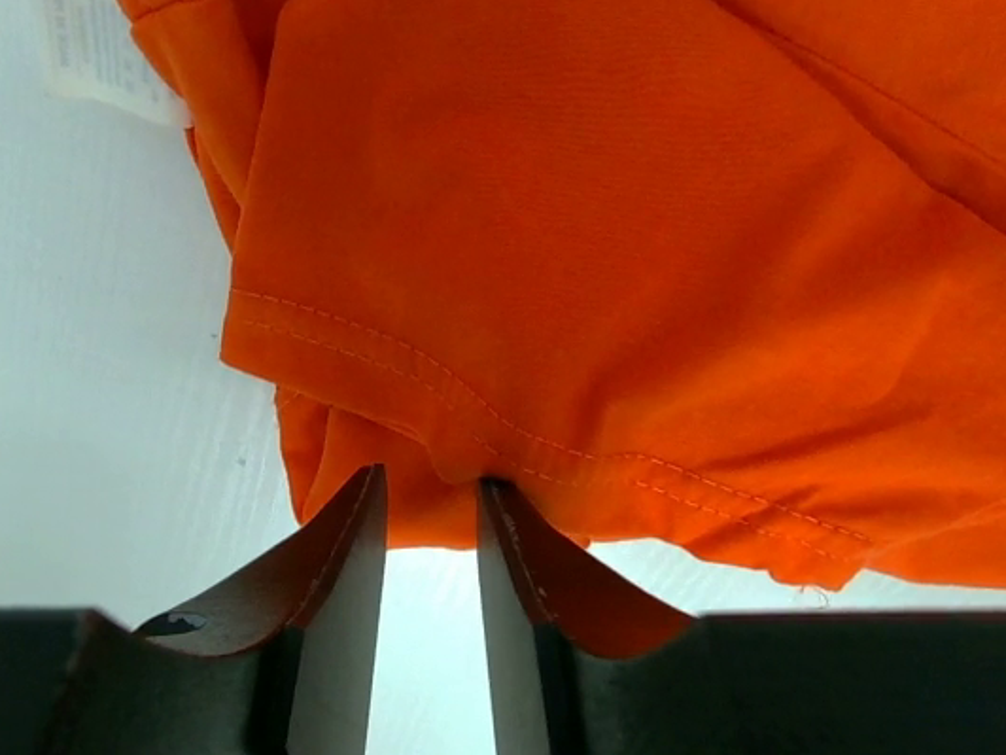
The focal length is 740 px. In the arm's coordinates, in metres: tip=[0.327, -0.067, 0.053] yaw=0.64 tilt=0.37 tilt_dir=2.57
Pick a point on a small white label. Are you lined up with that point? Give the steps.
Small white label: pixel (95, 61)
Where the gripper would land: (414, 477)
Gap right in the image ≈ -0.065 m
Gap up in the image ≈ 0.075 m
Image right, in the arm's axes = (cos(yaw), sin(yaw)) = (cos(0.64), sin(0.64)) = (0.802, 0.597)
Image up, in the arm's axes = (-sin(yaw), cos(yaw)) = (-0.597, 0.802)
Move = gap right * image right + gap up * image up = -0.065 * (0.802, 0.597) + 0.075 * (-0.597, 0.802) = (-0.097, 0.021) m
Target = tip + move = (0.327, -0.067) + (-0.097, 0.021) = (0.230, -0.046) m
Length of the move = sqrt((-0.097)^2 + 0.021^2) = 0.099 m
Lined up (within 0.02 m)? 0.099 >= 0.02, so no
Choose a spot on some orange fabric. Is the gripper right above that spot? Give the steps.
Orange fabric: pixel (641, 226)
Where the gripper would land: (414, 477)
Gap right in the image ≈ 0.040 m
Gap up in the image ≈ 0.051 m
Image right, in the arm's axes = (cos(yaw), sin(yaw)) = (cos(0.64), sin(0.64)) = (0.802, 0.597)
Image up, in the arm's axes = (-sin(yaw), cos(yaw)) = (-0.597, 0.802)
Move = gap right * image right + gap up * image up = 0.040 * (0.802, 0.597) + 0.051 * (-0.597, 0.802) = (0.002, 0.065) m
Target = tip + move = (0.327, -0.067) + (0.002, 0.065) = (0.329, -0.002) m
Length of the move = sqrt(0.002^2 + 0.065^2) = 0.065 m
Lined up (within 0.02 m)? 0.065 >= 0.02, so no
